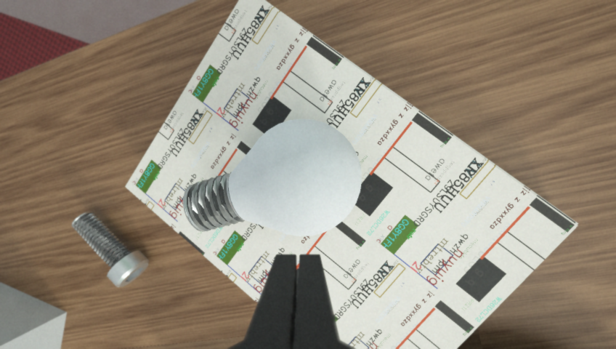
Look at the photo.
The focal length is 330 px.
Camera-wise, the bulb near column 282, row 183 or point column 368, row 313, which is closer?
the bulb near column 282, row 183
Looking from the camera, how much further away is the bolt near column 110, row 249 than point column 317, row 210?
3.6 inches
From where this photo was taken, how far away is the book near column 408, row 213?
6.9 inches
How far does the camera sit from point column 474, row 6?
7.1 inches
Give me the depth of point column 468, row 186.
6.6 inches
Is the separation between point column 350, row 95 and the camera under 10 inches? Write 1 for yes and 0 for no.
1
In three-dimensional space, how far apart are the bolt near column 110, row 249 and point column 468, row 186?
8.9 inches
Distance of point column 214, row 66 from the lens?
7.6 inches
